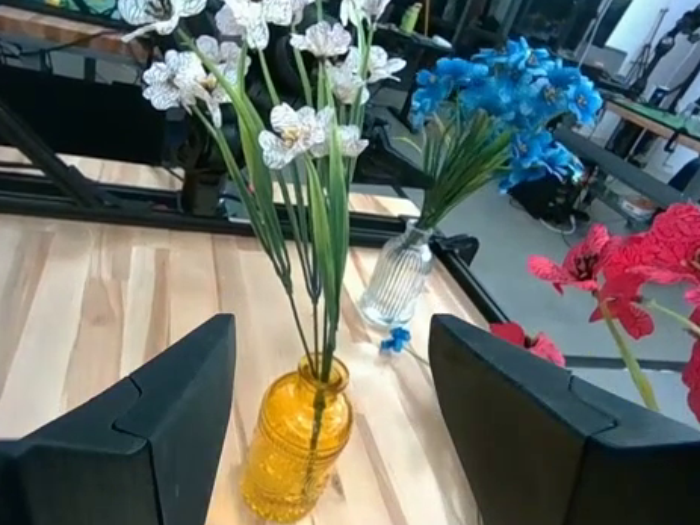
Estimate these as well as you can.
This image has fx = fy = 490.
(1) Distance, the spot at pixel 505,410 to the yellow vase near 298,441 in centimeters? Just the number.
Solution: 25.7
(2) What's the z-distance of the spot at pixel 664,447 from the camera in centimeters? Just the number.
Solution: 5.7
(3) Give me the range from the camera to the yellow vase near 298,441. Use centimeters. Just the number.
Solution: 31.4
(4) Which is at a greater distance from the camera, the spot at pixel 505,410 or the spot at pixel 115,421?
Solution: spot at pixel 505,410
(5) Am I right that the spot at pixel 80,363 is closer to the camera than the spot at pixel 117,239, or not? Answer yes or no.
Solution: yes
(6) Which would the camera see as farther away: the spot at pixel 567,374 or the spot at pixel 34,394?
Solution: spot at pixel 34,394
